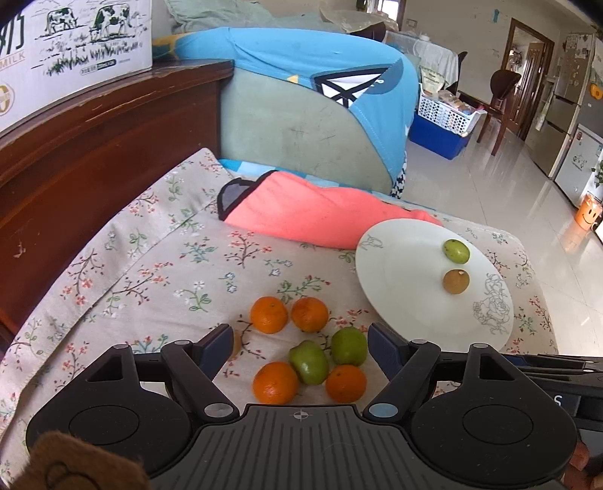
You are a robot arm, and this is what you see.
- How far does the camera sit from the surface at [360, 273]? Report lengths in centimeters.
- The surface at [360, 273] sits about 27.3 cm away.
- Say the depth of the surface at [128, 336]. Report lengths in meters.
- Its depth is about 0.210 m.
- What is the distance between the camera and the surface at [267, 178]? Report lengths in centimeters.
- 34.3 cm from the camera.
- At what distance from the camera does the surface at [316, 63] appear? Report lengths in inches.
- The camera is 13.4 in from the surface at [316, 63].
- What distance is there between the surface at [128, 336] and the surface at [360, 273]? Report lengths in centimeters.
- approx 22.7 cm
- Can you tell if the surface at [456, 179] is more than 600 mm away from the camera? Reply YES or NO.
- YES
